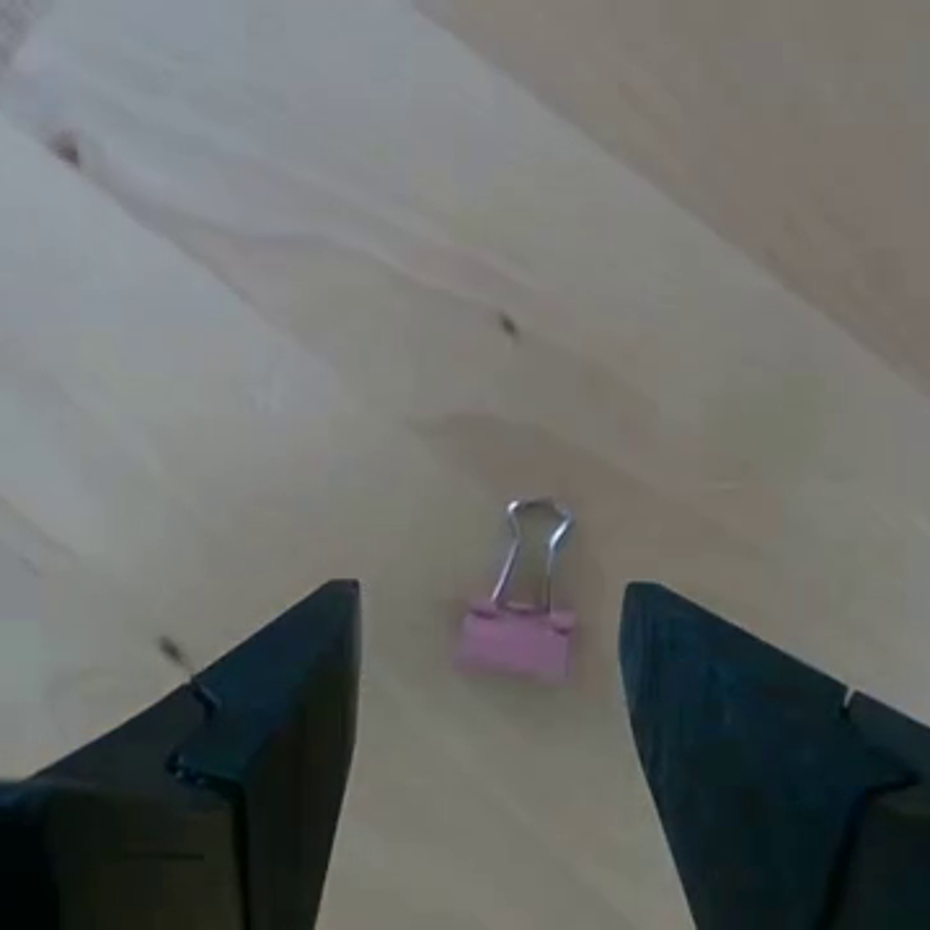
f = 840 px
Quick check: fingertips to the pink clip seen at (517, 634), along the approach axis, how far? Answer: about 1.0 cm
